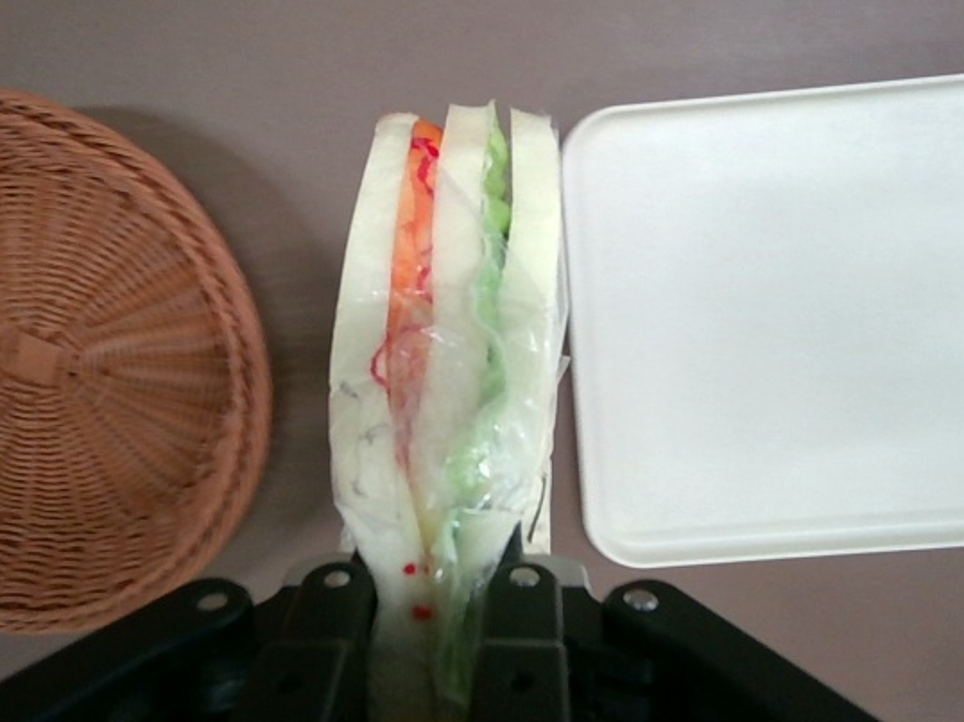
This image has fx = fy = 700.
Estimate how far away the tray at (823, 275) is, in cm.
40.8
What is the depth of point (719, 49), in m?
0.370
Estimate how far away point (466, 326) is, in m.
0.140
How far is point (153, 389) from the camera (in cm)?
39.7
